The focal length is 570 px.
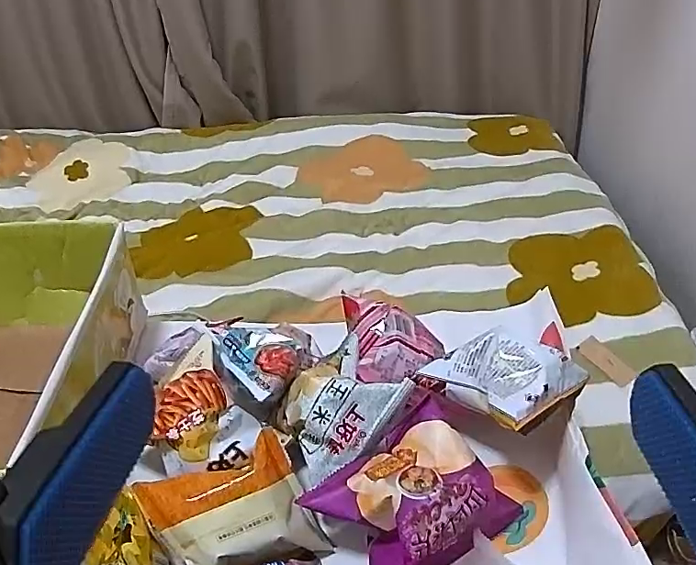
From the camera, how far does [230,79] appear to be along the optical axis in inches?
56.57

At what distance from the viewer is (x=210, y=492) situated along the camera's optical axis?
369 millimetres

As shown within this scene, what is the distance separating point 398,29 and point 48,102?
1.079 metres

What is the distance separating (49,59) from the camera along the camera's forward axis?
4.689ft

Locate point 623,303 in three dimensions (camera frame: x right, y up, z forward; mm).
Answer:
(425, -41, 808)

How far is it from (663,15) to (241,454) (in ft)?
3.633

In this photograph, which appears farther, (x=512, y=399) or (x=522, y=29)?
(x=522, y=29)

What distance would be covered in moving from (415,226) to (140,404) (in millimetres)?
962

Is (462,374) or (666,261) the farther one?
(666,261)

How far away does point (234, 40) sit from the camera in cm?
136.5

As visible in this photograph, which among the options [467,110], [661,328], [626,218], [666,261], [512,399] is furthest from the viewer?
[467,110]

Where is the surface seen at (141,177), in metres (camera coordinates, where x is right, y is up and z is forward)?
(-0.488, 0.235, 1.253)

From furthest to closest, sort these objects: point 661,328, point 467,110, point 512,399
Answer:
point 467,110, point 661,328, point 512,399

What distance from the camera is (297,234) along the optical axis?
104.6cm

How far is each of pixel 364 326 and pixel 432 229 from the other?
58.5 centimetres

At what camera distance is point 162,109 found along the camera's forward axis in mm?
1482

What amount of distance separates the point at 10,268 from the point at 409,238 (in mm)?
683

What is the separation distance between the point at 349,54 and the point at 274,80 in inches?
9.00

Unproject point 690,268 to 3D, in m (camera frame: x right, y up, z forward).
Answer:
(0.667, 0.011, 0.963)

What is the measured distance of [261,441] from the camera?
0.398 metres

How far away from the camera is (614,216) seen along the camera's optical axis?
0.993 meters

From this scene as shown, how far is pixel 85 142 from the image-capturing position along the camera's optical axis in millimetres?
1318

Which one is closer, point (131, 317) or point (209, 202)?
point (131, 317)
